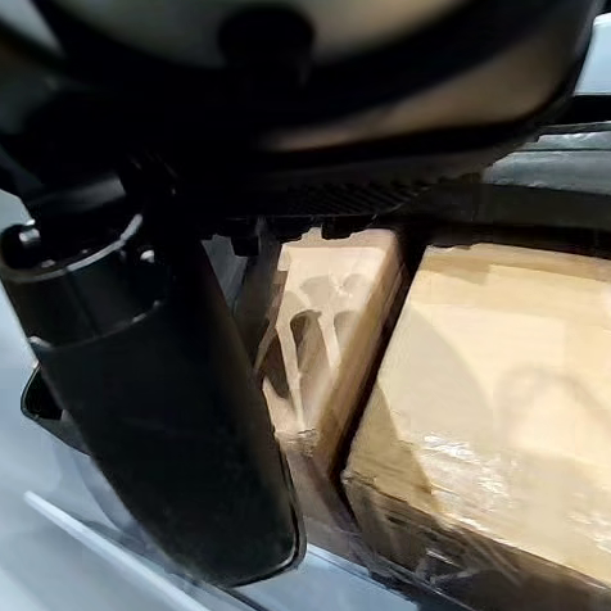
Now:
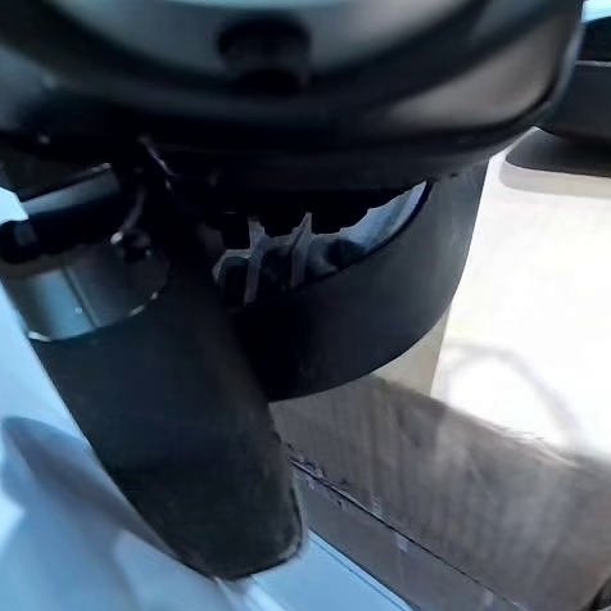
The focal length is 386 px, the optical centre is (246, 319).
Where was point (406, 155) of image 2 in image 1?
on the gripper
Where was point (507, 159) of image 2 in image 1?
hidden
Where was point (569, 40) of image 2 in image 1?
on the gripper
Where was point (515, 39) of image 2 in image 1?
on the gripper
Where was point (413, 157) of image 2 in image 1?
on the gripper
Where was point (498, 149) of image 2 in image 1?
on the gripper
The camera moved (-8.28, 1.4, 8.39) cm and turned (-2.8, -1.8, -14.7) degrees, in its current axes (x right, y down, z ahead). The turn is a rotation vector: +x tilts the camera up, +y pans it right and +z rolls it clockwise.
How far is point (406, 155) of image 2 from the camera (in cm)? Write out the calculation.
Match in image 1: it moves with the camera, so can't triangulate
Estimated depth ≈ 5.3 cm
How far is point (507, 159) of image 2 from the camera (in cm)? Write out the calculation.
Match in image 1: hidden, so can't triangulate
Estimated depth ≈ 20.8 cm
